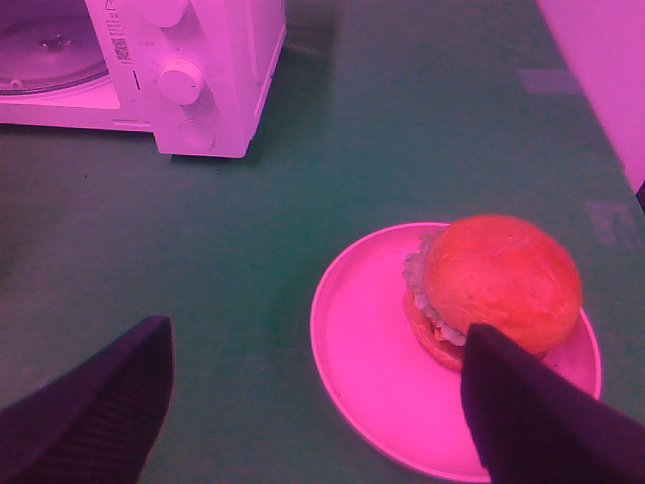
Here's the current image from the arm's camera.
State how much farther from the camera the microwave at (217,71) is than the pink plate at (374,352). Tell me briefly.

About 7.0 cm further away.

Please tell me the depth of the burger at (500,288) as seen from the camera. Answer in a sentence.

I'd say 31.8 cm.

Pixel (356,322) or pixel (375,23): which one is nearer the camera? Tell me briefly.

Closer: pixel (356,322)

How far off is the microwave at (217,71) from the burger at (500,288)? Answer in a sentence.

They're about 30.3 cm apart.

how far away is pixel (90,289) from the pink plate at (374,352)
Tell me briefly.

24.3 cm

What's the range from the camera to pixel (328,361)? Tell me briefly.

Maybe 37.4 cm.

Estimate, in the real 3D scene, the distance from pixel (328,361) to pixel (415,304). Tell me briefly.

About 7.8 cm.

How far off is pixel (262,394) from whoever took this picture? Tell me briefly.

Somewhere near 36.5 cm.

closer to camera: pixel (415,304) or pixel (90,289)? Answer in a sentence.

Pixel (415,304) is nearer.

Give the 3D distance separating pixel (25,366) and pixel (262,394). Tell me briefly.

Just about 18.0 cm.

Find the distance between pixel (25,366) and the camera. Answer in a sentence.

I'd say 38.1 cm.

